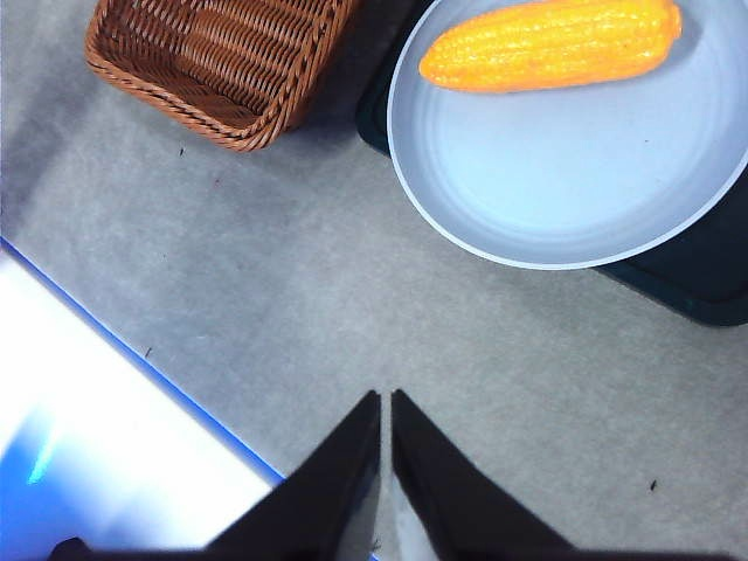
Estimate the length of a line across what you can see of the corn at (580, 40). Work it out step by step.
Real span ≈ 13.5 cm
Opposite edges: (425, 54), (680, 32)
Apparent span = sqrt((680 - 425)^2 + (54 - 32)^2) = 256 px
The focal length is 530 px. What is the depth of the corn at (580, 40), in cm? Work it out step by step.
Distance = focal length * real span / apparent span = 530 * 13.5 / 256 = 27.9 cm
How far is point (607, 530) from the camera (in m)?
0.28
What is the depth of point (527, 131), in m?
0.32
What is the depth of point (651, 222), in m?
0.28
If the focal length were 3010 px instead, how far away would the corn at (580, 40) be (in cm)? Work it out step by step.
Distance = focal length * real span / apparent span = 3010 * 13.5 / 256 = 158.7 cm
